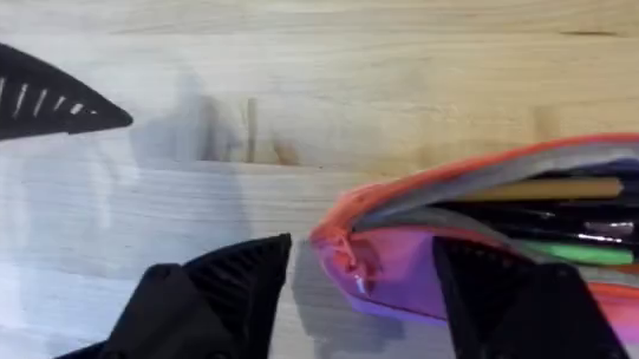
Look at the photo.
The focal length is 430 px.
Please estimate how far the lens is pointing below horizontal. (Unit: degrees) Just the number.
72

